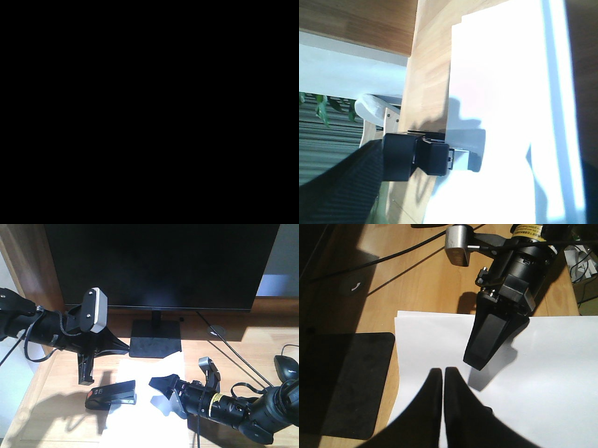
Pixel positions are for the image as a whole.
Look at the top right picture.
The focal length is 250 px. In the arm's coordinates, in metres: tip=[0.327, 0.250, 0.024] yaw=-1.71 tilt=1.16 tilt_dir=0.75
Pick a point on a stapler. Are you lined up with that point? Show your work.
Stapler: at (430, 159)
Where the gripper would land, going straight down: (554, 160)
Offset right in the picture ≈ -0.053 m
Offset up in the picture ≈ 0.000 m
Picture right, in the arm's axes = (cos(yaw), sin(yaw)) = (cos(-1.71), sin(-1.71)) = (-0.139, -0.990)
Picture up, in the arm's axes = (-sin(yaw), cos(yaw)) = (0.990, -0.139)
Move = offset right * picture right + offset up * picture up = -0.053 * (-0.139, -0.990) + 0.000 * (0.990, -0.139) = (0.007, 0.052) m
Target = tip + move = (0.327, 0.250) + (0.007, 0.052) = (0.334, 0.302) m
Length of the move = sqrt(0.007^2 + 0.052^2) = 0.052 m
Lined up (within 0.02 m)? 0.052 >= 0.02, so no
